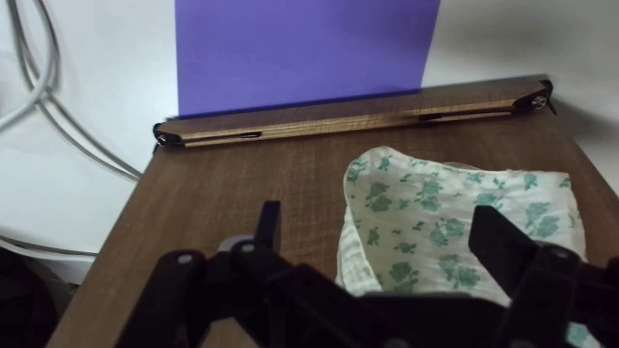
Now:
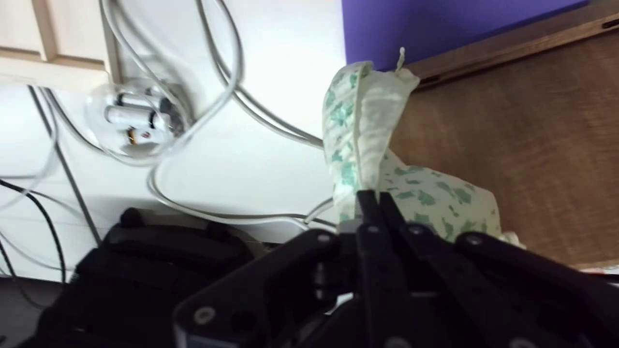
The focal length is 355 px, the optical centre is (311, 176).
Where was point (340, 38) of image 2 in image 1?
[171, 68]
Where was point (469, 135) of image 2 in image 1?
[262, 204]
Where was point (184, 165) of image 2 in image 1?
out of view
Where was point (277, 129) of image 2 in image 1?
[92, 154]
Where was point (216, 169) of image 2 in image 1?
[16, 187]
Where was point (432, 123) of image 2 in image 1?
[235, 182]
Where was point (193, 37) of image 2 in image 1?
out of view
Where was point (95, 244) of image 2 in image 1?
out of view
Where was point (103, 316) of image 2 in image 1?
out of view
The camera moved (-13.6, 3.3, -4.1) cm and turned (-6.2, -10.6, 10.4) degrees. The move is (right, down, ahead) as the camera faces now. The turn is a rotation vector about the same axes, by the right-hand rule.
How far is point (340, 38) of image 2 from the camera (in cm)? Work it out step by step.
Match in image 1: (171, 68)
Lens distortion: small
Without the rotation = (171, 68) rotated by (6.2, 10.6, -10.4) degrees = (219, 53)
Parallax in x = 219 - 340 = -121 px
Pixels from centre = 219 - 311 = -92 px
Depth = (focal length × move right - pixels from centre × move ahead) / parallax = (355 × (-13.6) - (-92) × (-4.1)) / (-121) = (-4828 - 377.2) / (-121) = -5205.2 / (-121) = 43.0 cm
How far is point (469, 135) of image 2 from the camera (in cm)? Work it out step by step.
Match in image 1: (262, 204)
Lens distortion: small
Without the rotation = (262, 204) rotated by (6.2, 10.6, -10.4) degrees = (330, 168)
Parallax in x = 330 - 469 = -139 px
Pixels from centre = 330 - 311 = 19 px
Depth = (focal length × move right - pixels from centre × move ahead) / parallax = (355 × (-13.6) - 19 × (-4.1)) / (-139) = (-4828 - (-77.9)) / (-139) = -4750.1 / (-139) = 34.2 cm
